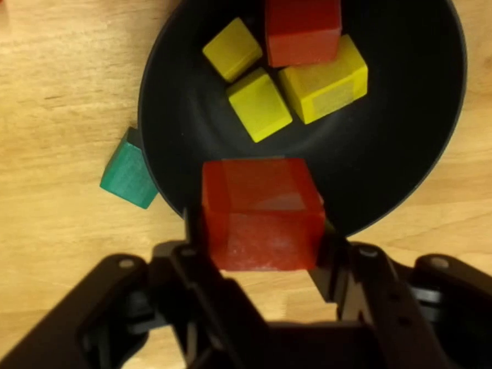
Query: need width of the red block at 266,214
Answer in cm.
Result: Approximately 4.2 centimetres
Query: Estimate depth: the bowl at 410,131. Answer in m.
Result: Approximately 0.240 metres
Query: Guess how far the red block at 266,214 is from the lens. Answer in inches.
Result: Approximately 5.5 inches
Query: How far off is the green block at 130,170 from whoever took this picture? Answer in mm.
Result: Approximately 268 millimetres
